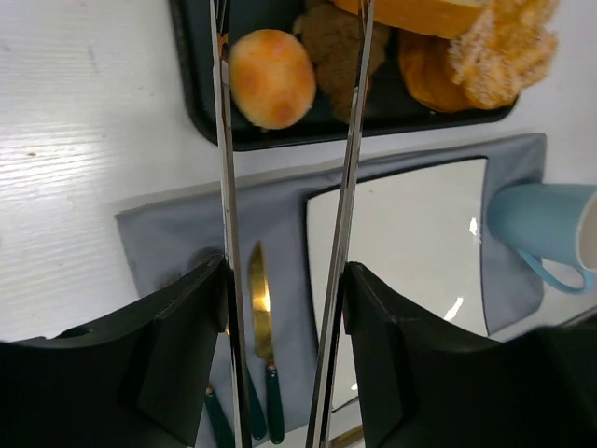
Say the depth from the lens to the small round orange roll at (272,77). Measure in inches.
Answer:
~9.8 in.
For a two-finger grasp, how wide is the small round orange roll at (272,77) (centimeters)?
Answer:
~6.1 cm.
